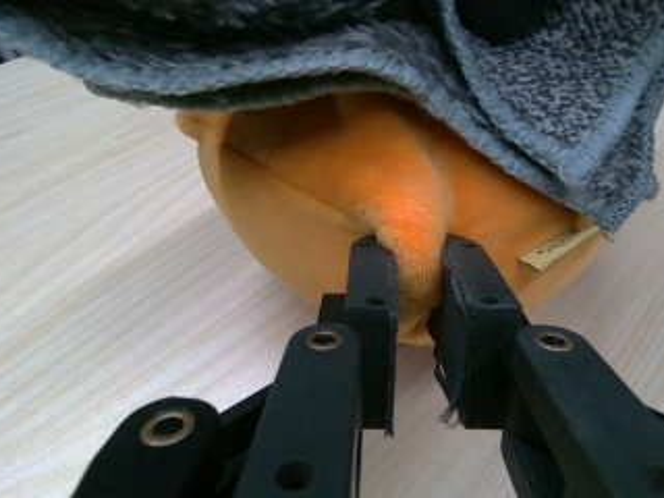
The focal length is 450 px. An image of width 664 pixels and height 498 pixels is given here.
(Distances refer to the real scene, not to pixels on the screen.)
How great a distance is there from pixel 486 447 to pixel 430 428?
19 millimetres

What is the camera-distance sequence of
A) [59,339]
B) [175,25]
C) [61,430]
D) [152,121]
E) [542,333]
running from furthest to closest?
[152,121]
[59,339]
[61,430]
[175,25]
[542,333]

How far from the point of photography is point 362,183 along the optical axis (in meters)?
0.092

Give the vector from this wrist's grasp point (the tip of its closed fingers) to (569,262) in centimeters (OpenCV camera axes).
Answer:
(4.3, -0.4, 0.2)

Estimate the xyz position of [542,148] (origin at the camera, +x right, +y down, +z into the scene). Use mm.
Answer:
(47, -22, 95)

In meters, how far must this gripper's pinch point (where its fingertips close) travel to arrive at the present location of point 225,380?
0.095

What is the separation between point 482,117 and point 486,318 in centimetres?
4.8

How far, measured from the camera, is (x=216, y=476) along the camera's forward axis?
61mm

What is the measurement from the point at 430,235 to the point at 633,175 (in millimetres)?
53

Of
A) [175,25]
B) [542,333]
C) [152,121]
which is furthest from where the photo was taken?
[152,121]

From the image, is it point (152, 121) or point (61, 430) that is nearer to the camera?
point (61, 430)

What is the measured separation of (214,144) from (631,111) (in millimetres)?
100

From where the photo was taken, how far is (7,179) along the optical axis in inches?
10.81

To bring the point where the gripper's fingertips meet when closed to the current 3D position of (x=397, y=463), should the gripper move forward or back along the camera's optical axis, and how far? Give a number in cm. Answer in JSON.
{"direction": "forward", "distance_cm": 3.4}

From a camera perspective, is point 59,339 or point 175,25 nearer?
point 175,25

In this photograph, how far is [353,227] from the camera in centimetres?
9.8

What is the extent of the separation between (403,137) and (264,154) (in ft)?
0.113

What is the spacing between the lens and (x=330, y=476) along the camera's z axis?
48 mm

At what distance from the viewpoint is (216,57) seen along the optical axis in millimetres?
91

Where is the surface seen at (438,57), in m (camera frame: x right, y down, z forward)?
(0.023, -0.042, 0.095)

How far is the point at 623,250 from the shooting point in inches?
7.55

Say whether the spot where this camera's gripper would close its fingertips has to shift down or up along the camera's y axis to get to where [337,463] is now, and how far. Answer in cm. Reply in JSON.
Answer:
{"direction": "down", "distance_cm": 1.6}

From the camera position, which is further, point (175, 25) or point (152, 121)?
point (152, 121)

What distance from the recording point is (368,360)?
75mm

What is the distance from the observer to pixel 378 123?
0.095 meters

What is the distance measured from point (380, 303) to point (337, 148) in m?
0.038

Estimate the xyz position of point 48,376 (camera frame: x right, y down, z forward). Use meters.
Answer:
(-0.109, 0.049, 0.184)
